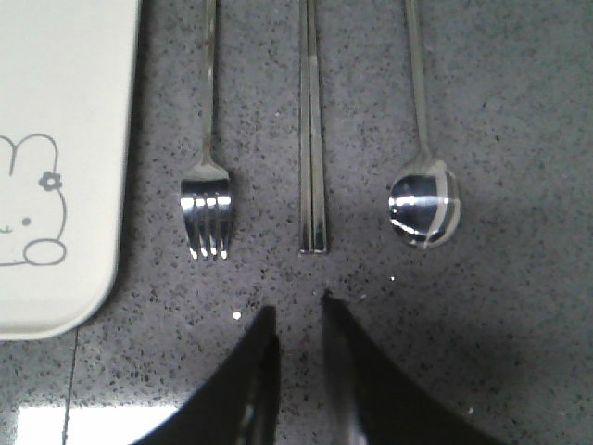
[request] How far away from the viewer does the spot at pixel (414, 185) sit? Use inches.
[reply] It's 9.3 in away.
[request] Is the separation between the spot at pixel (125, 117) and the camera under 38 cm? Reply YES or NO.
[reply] YES
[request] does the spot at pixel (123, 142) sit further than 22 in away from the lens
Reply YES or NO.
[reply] NO
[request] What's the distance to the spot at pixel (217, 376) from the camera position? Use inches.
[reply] 3.2 in, roughly.
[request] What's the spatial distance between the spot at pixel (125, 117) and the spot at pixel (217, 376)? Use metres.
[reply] approx 0.190 m
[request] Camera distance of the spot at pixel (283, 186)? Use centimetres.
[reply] 24.2 cm.
